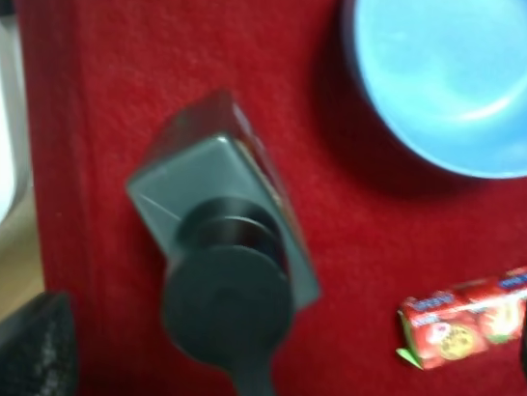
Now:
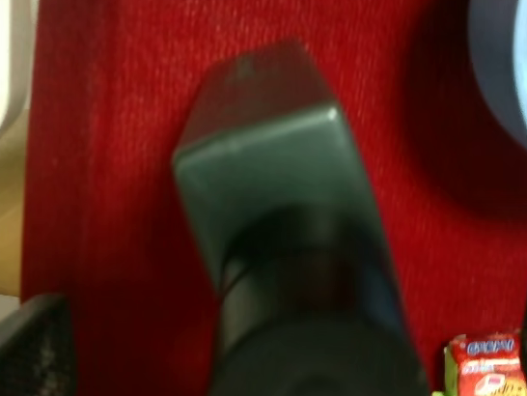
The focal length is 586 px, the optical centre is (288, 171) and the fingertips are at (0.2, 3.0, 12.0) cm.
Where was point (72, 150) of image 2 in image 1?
[71, 203]
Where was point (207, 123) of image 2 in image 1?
[149, 159]
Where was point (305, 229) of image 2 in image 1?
[222, 211]
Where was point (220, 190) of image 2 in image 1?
[161, 201]
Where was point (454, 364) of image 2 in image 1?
[407, 322]
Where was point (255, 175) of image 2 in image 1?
[181, 186]
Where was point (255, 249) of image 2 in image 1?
[187, 230]
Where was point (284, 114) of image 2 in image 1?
[192, 144]
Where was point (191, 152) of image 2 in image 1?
[136, 179]
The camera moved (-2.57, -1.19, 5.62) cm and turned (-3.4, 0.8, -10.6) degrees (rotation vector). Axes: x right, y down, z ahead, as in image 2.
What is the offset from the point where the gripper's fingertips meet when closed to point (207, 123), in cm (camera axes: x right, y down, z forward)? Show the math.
In image 1: (149, 159)
Lens distortion: small
Without the rotation = (149, 159) rotated by (3.4, -0.8, 10.6) degrees = (148, 98)
Parallax in x = 148 - 207 = -59 px
Pixels from centre = 148 - 288 = -140 px
Depth = (focal length × move right - pixels from centre × move ahead) / parallax = (586 × (-2.57) - (-140) × 5.62) / (-59) = (-1506.02 - (-786.8)) / (-59) = -719.22 / (-59) = 12.2 cm
Right of the camera = (x - centre x) × depth / focal length = (207 - 288) × 12.2 / 586 = -1.7 cm
Down from the camera = (y - centre y) × depth / focal length = (123 - 171) × 12.2 / 586 = -1.0 cm
From the fingertips = (right, down, depth) - fingertips = (-1.7, -1.0, 12.2) - (0.2, 3.0, 12.0) = (-1.9, -4.0, 0.2) cm
Between the fingers? no
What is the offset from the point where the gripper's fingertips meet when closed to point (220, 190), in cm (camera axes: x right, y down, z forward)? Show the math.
In image 1: (161, 201)
Lens distortion: small
Without the rotation = (161, 201) rotated by (3.4, -0.8, 10.6) degrees = (152, 142)
Parallax in x = 152 - 220 = -68 px
Pixels from centre = 152 - 288 = -136 px
Depth = (focal length × move right - pixels from centre × move ahead) / parallax = (586 × (-2.57) - (-136) × 5.62) / (-68) = (-1506.02 - (-764.32)) / (-68) = -741.7 / (-68) = 10.9 cm
Right of the camera = (x - centre x) × depth / focal length = (220 - 288) × 10.9 / 586 = -1.3 cm
Down from the camera = (y - centre y) × depth / focal length = (190 - 171) × 10.9 / 586 = 0.4 cm
From the fingertips = (right, down, depth) - fingertips = (-1.3, 0.4, 10.9) - (0.2, 3.0, 12.0) = (-1.5, -2.6, -1.1) cm
Between the fingers? no
